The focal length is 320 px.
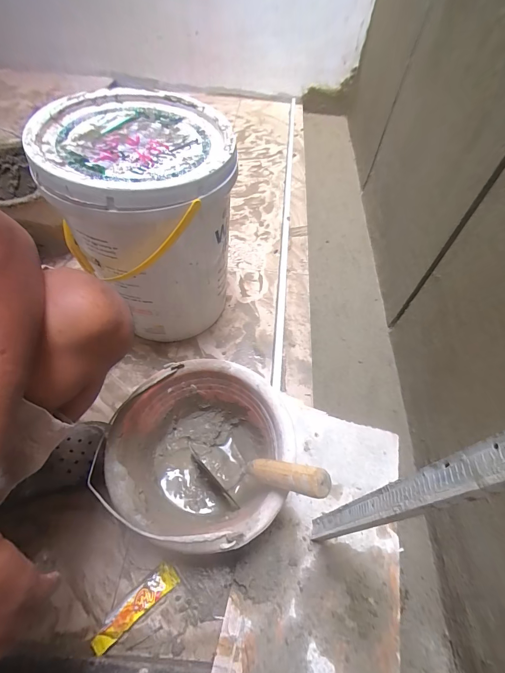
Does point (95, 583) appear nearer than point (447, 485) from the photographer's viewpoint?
No

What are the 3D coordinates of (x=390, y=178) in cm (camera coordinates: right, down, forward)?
(41.2, -47.2, 95.1)

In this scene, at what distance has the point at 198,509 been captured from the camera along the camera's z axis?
493mm

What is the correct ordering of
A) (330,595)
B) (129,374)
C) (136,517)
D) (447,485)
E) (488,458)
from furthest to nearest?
(129,374)
(330,595)
(136,517)
(447,485)
(488,458)

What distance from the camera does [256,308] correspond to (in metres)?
0.780

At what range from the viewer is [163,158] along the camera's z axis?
0.464 m

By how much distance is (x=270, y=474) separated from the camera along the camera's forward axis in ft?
1.296

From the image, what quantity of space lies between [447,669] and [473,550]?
17.7 centimetres

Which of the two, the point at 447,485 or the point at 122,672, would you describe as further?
the point at 122,672

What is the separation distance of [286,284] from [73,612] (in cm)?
72.8

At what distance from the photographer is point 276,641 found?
1.369 ft

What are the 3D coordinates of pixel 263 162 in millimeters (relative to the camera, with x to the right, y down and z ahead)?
(41, -646, 1181)

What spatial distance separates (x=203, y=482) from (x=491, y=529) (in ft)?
1.354

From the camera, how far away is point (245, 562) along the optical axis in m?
0.451

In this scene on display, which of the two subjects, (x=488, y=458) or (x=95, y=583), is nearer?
(x=488, y=458)

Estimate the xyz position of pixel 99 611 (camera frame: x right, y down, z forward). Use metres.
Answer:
(-0.218, 0.392, 0.454)

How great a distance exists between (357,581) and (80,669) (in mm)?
380

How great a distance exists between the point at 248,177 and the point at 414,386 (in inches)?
34.25

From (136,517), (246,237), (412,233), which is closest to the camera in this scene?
(136,517)

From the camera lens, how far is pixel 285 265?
0.864 metres

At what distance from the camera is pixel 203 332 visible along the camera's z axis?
2.370ft

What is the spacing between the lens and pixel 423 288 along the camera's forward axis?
2.184 ft

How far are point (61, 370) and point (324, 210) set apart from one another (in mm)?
1055
